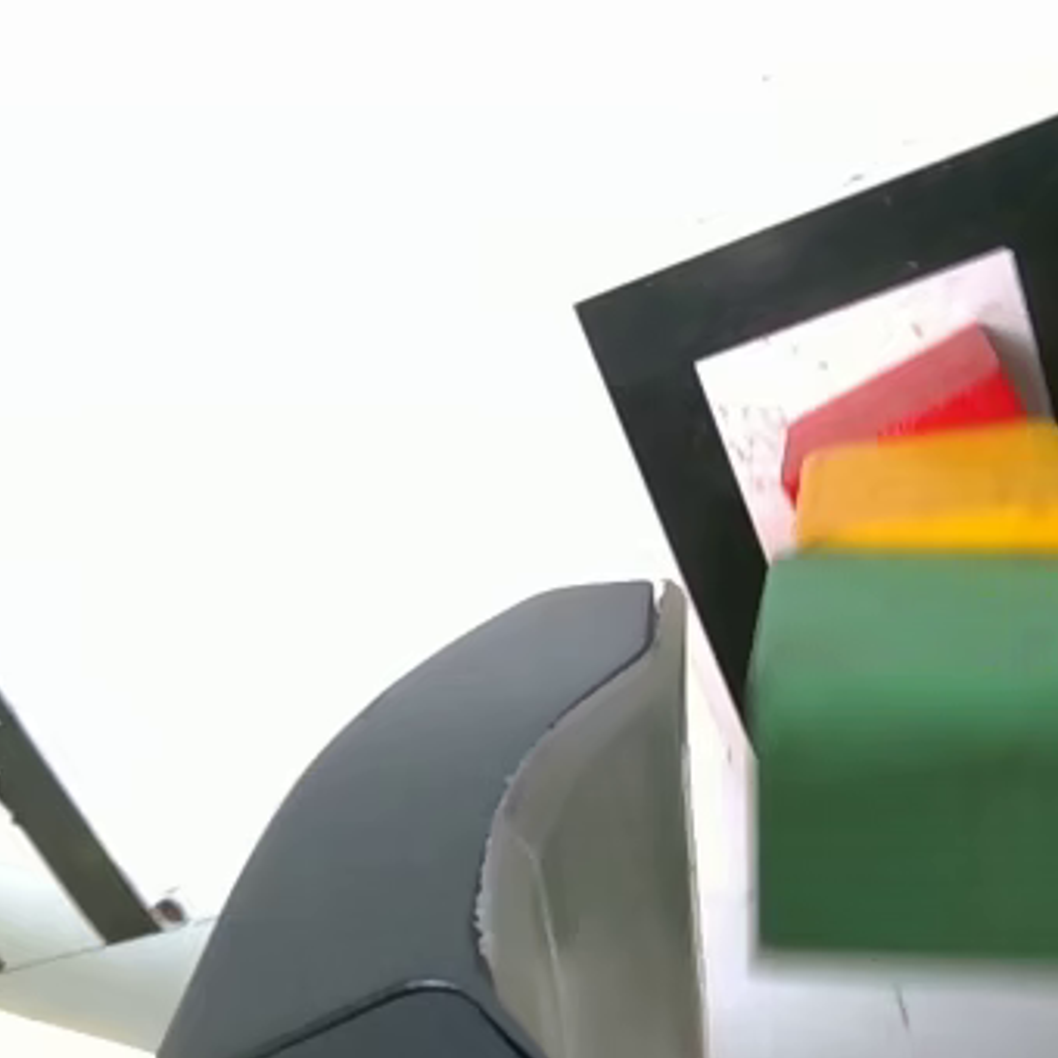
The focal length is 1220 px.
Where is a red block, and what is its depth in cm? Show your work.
Pixel: (950, 384)
Edge pixels: (789, 446), (1000, 369)
Size in pixels = √((1000 - 789)² + (446 - 369)²) = 225 px
Real size ≈ 3.9 cm
Distance from the camera = focal length · real size / size in pixels = 1220 · 3.9 / 225 = 21.1 cm
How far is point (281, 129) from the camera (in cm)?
22.6
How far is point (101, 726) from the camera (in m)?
0.297
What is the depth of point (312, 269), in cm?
23.7
